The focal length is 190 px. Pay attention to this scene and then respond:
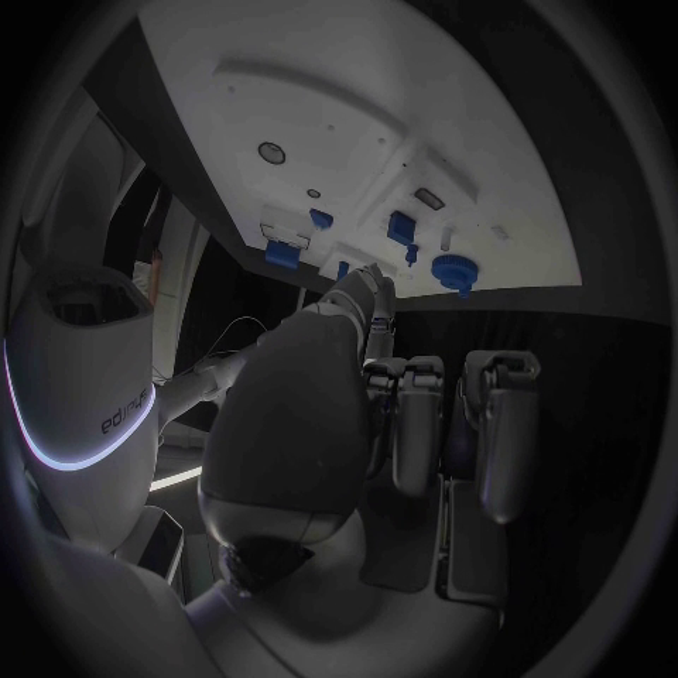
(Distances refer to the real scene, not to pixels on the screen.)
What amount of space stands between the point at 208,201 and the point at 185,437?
2669 mm

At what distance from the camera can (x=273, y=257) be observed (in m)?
0.29

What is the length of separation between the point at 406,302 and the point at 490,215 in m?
0.38

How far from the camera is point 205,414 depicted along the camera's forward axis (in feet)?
3.80

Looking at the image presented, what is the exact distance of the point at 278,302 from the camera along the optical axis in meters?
1.33

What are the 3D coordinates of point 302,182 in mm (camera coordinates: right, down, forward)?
(-34, -108, 140)

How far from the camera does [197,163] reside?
0.13 metres

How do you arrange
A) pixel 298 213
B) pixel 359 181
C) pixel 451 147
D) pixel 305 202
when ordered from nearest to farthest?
pixel 451 147
pixel 359 181
pixel 305 202
pixel 298 213

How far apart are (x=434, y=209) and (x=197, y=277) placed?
1.56 m

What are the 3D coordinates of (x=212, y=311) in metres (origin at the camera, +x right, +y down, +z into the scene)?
(-0.941, -0.167, 1.183)

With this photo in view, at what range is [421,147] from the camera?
89mm

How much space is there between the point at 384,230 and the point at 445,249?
6.3 centimetres

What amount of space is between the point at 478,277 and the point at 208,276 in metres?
1.53

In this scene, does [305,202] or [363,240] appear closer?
[305,202]

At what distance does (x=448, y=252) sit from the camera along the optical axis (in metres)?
0.19

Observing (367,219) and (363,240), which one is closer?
(367,219)

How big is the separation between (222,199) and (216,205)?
0.04 meters

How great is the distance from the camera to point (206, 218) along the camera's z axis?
10.23 inches

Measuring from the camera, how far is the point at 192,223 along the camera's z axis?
1138 millimetres

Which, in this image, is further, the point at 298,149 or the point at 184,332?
the point at 184,332

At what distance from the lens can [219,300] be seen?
3.891 feet

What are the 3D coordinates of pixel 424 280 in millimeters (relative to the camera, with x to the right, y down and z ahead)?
(137, -81, 297)

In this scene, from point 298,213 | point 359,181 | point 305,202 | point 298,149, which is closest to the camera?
point 298,149
